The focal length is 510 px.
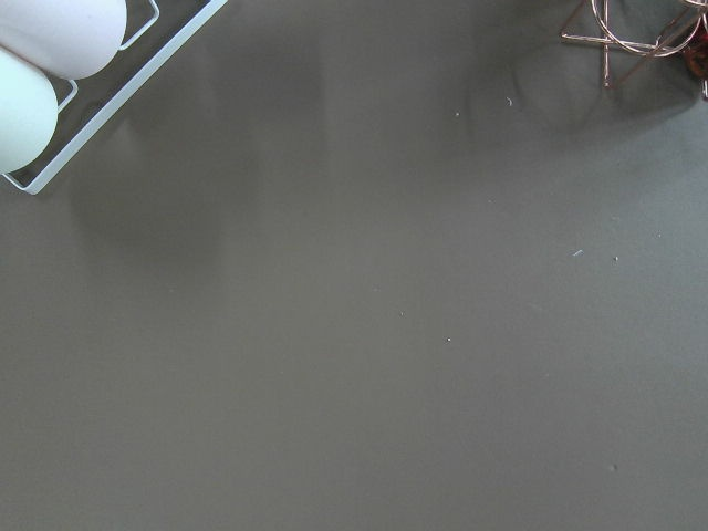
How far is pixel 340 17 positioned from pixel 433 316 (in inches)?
10.12

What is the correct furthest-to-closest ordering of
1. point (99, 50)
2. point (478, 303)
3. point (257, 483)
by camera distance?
point (478, 303) > point (257, 483) > point (99, 50)

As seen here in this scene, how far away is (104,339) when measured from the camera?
38.2 cm

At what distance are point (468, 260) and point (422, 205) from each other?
57 mm

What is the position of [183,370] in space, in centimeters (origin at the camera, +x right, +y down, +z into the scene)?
(-12.8, 7.6, 38.3)

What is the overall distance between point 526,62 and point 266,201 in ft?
0.809

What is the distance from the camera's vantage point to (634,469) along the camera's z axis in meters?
0.399

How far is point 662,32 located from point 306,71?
0.309 metres

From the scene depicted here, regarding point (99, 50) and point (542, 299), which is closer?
point (99, 50)

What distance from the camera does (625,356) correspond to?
1.341ft

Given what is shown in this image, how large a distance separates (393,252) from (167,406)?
0.205m

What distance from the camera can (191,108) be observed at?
407 mm

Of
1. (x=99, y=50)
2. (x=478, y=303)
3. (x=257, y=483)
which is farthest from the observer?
(x=478, y=303)

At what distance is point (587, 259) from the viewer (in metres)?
0.416

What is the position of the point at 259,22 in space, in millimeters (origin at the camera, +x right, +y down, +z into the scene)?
(-77, -200, 419)

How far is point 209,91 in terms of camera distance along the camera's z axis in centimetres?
41.0

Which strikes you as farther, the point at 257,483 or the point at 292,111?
the point at 292,111

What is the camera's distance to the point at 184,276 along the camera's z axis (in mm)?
391

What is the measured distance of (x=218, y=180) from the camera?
1.318ft

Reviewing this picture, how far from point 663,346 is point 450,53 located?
11.59 inches

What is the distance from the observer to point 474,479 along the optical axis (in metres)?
0.389

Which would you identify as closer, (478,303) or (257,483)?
(257,483)

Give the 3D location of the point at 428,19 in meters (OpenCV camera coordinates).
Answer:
(0.062, -0.208, 0.430)
